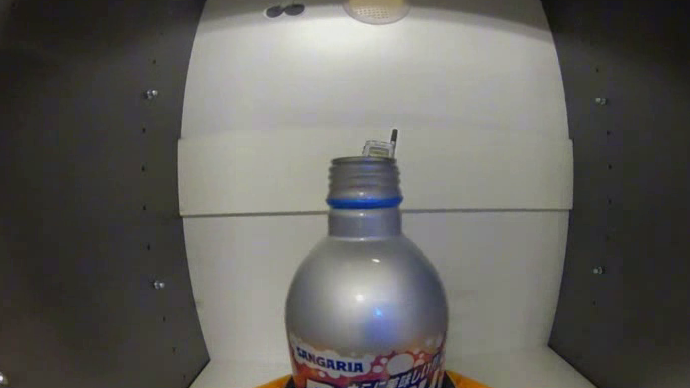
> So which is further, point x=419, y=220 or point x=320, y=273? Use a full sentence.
Between point x=419, y=220 and point x=320, y=273, the object deeper in the scene is point x=419, y=220.
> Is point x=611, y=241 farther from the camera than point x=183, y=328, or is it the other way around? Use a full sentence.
Of point x=611, y=241 and point x=183, y=328, the one farther from the camera is point x=183, y=328.
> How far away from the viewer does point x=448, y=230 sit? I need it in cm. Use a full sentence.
From where the picture was taken, point x=448, y=230 is about 24.2 cm away.
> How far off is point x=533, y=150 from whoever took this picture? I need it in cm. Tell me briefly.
The photo places point x=533, y=150 at a depth of 23.6 cm.
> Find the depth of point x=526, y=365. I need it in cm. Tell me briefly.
The range from the camera to point x=526, y=365 is 22.2 cm.
